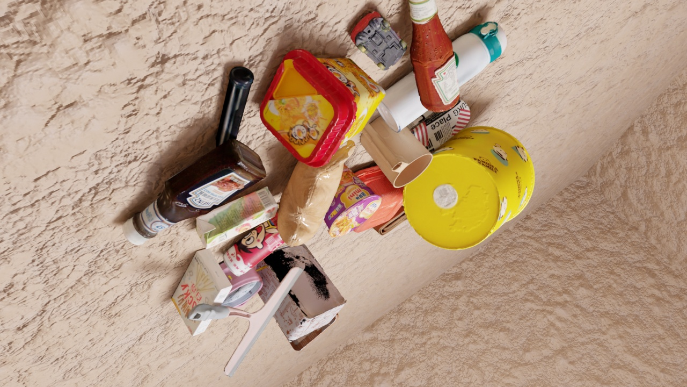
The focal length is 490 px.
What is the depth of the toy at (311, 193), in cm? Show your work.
Opposite edges: (344, 143), (300, 245)
Actual size ≈ 16.9 cm
Apparent size = √((344 − 300)² + (245 − 143)²) = 111 px
Depth = focal length × actual size / apparent size = 490 × 16.9 / 111 = 74.6 cm
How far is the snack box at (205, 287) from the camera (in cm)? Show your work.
Opposite edges: (208, 249), (192, 335)
Actual size ≈ 15.3 cm
Apparent size = √((208 − 192)² + (335 − 249)²) = 87 px
Depth = focal length × actual size / apparent size = 490 × 15.3 / 87 = 86.2 cm
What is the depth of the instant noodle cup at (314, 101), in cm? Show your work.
Opposite edges: (352, 60), (279, 141)
Actual size ≈ 13.6 cm
Apparent size = √((352 − 279)² + (141 − 60)²) = 109 px
Depth = focal length × actual size / apparent size = 490 × 13.6 / 109 = 61.1 cm
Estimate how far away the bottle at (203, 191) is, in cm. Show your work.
Opposite edges: (124, 235), (256, 153)
Actual size ≈ 19.6 cm
Apparent size = √((256 − 124)² + (235 − 153)²) = 155 px
Depth = focal length × actual size / apparent size = 490 × 19.6 / 155 = 62.0 cm
